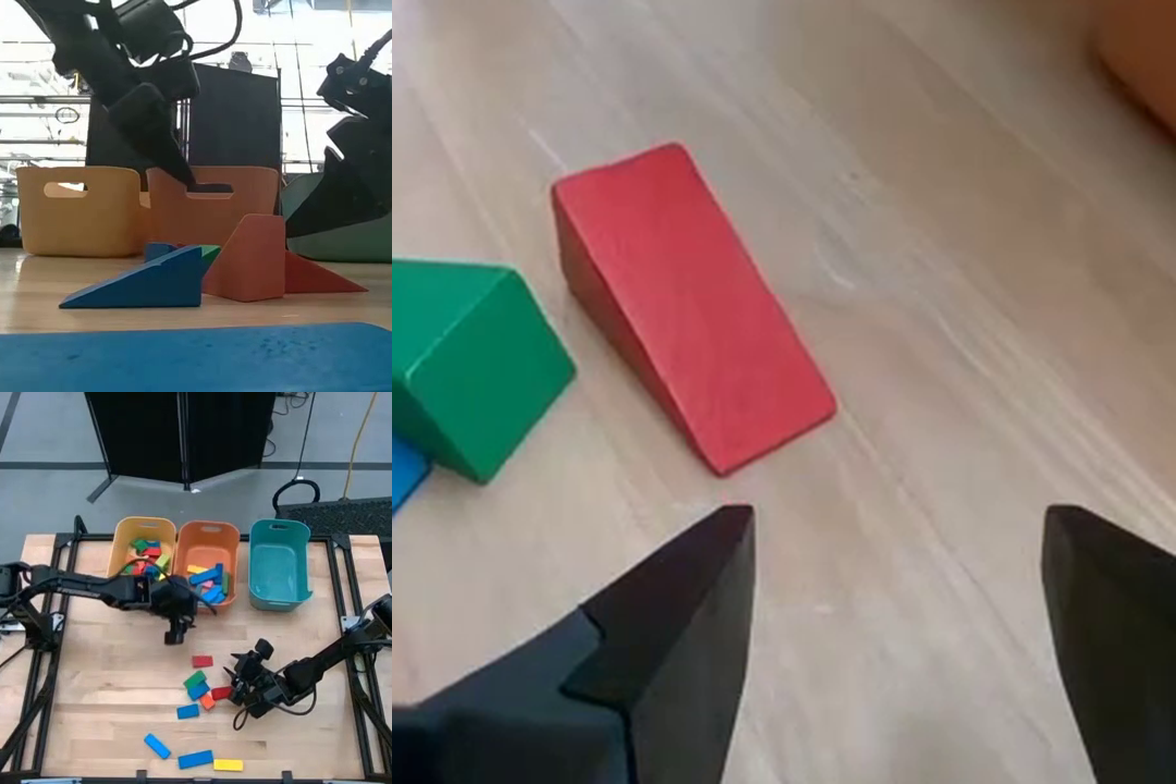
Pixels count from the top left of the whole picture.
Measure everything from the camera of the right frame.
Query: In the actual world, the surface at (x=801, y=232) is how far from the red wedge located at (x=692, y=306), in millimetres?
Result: My estimate is 46 mm.
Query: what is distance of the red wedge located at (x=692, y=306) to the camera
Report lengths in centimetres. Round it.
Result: About 16 cm.
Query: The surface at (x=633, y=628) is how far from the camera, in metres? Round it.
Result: The depth is 0.07 m.
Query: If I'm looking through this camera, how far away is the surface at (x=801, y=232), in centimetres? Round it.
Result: The surface at (x=801, y=232) sits about 20 cm away.
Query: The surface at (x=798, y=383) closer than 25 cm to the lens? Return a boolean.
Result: True
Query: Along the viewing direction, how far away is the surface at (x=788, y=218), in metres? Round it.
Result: The depth is 0.20 m.
